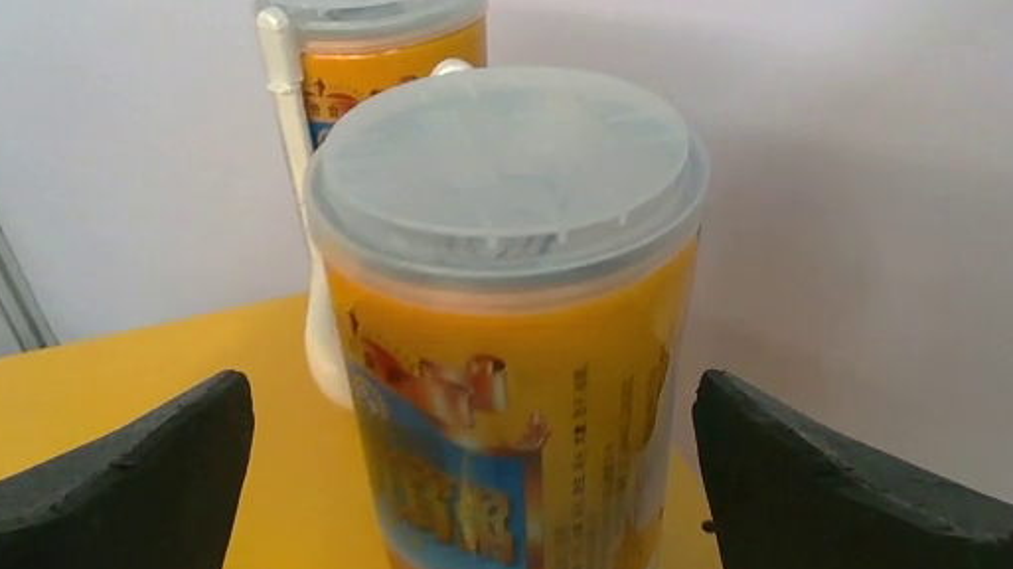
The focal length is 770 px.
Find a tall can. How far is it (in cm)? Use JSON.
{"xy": [504, 214], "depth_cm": 10.9}
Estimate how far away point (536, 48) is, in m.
0.386
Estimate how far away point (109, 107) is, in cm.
58.9
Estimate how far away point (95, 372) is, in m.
0.307
